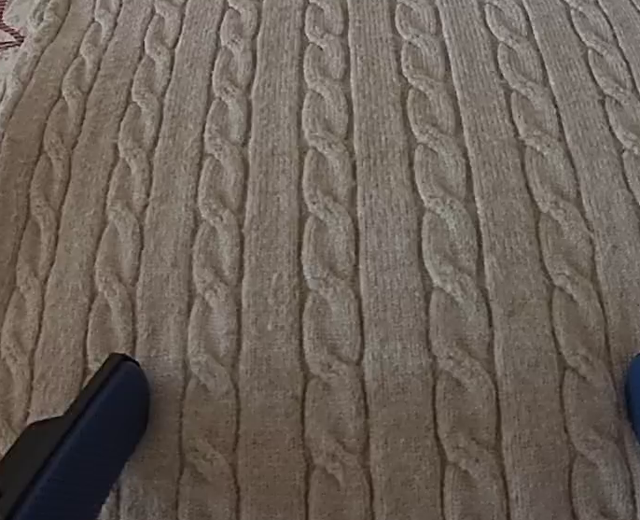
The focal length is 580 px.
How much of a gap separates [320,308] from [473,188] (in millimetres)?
44

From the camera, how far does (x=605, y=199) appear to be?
0.120 meters

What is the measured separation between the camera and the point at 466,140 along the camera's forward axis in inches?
5.17

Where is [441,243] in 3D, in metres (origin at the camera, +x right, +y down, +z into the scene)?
(0.026, -0.003, 0.120)

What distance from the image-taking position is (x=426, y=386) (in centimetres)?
10.7

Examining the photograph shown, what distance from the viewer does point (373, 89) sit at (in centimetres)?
14.2

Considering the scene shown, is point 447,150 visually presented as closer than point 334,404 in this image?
No

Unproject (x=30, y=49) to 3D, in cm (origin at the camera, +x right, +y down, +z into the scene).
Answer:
(-9.7, -6.5, 16.3)

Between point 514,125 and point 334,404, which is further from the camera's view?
point 514,125

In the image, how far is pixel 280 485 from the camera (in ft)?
0.336

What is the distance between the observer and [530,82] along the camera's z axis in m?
0.138

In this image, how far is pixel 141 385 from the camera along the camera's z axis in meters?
0.108

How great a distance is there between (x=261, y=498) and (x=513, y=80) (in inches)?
4.59

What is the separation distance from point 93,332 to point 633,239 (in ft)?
0.399

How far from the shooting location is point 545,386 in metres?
0.104

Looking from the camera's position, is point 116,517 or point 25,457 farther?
point 116,517

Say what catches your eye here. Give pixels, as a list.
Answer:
- beige cable-knit sweater (394, 154)

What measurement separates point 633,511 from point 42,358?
0.127m
